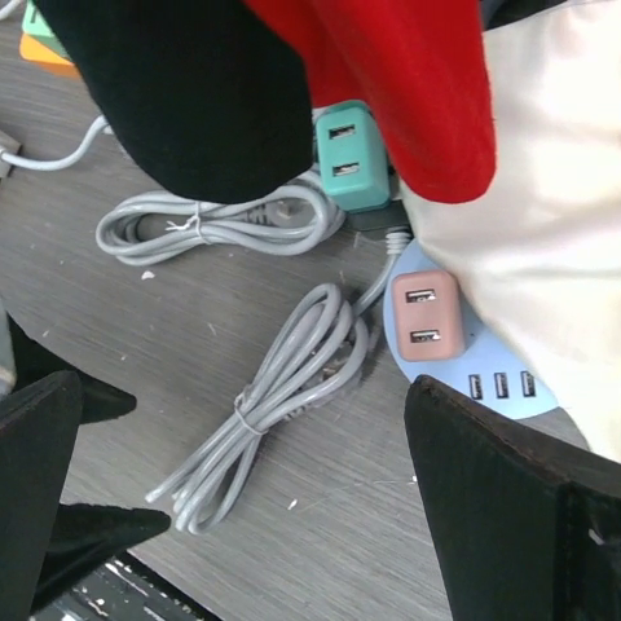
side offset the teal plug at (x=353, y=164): Right: 0.05 m.
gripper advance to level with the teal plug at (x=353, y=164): 0.14 m.
